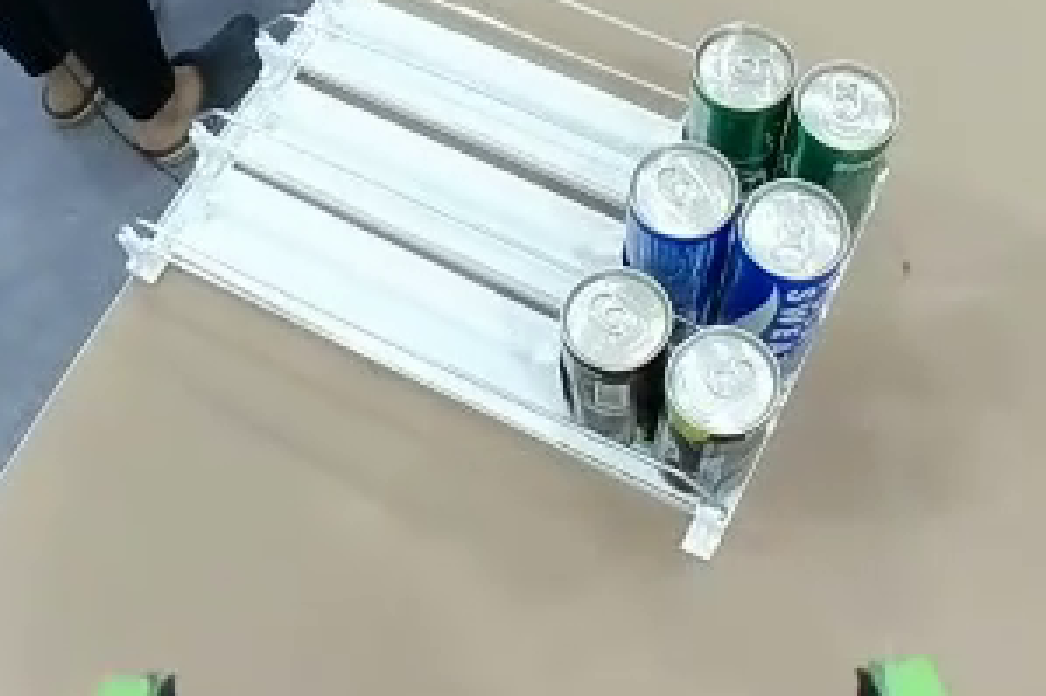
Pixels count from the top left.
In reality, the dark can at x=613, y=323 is 2 inches wide.
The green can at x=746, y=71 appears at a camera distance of 24 inches.
